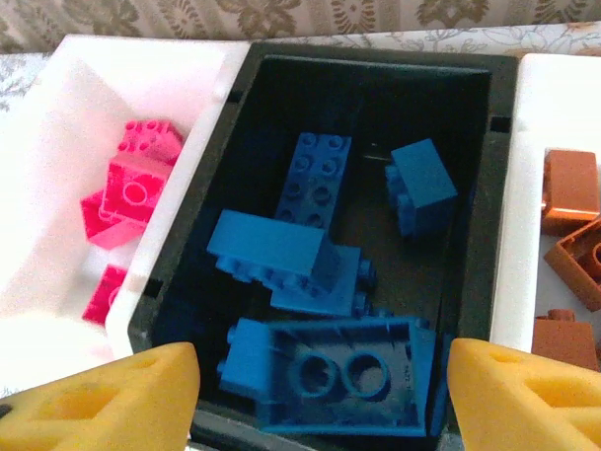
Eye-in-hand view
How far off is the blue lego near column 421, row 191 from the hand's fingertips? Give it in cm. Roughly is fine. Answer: About 10 centimeters
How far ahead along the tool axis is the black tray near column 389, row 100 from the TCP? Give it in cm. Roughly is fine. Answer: About 12 centimeters
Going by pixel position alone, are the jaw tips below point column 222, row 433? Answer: Nope
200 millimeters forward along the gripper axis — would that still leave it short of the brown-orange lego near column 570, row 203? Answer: Nope
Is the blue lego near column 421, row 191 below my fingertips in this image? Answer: Nope
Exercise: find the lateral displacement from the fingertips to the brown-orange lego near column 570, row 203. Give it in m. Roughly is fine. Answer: Right by 0.11 meters
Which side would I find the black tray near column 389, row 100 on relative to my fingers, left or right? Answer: Right
